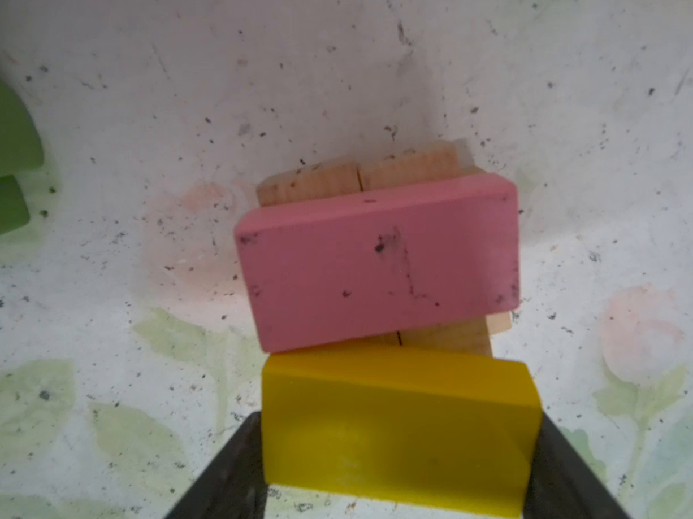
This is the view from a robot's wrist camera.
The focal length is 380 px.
Q1. gap between jaw tips and the crooked pink block located at <376, 259>? No need to be exact.
A1. about 44mm

